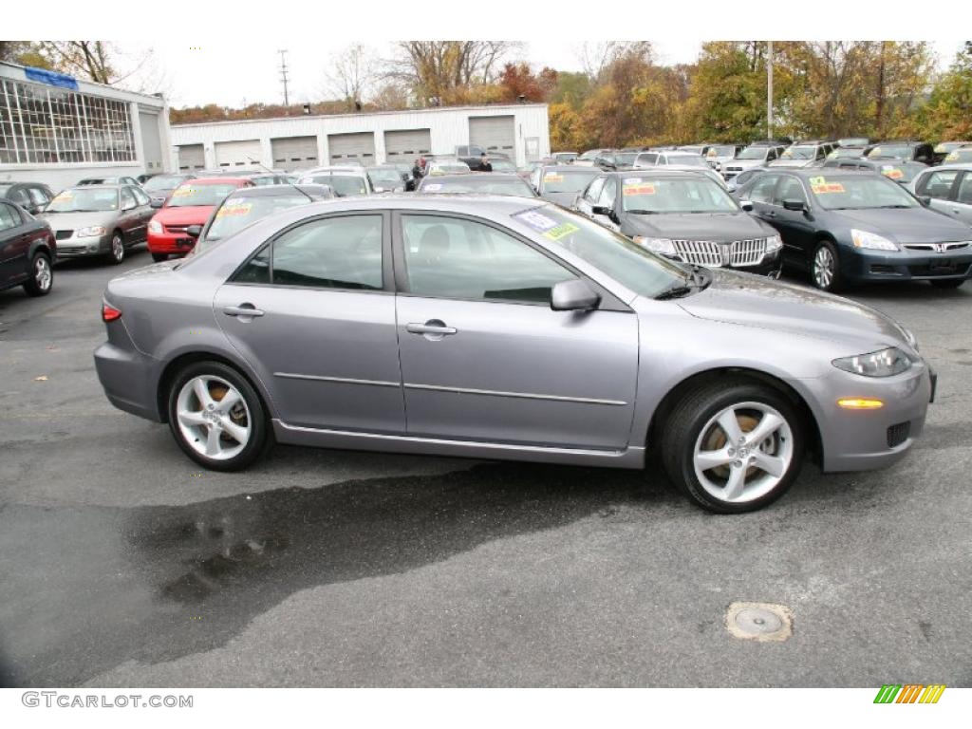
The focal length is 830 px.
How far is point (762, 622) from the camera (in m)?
3.24
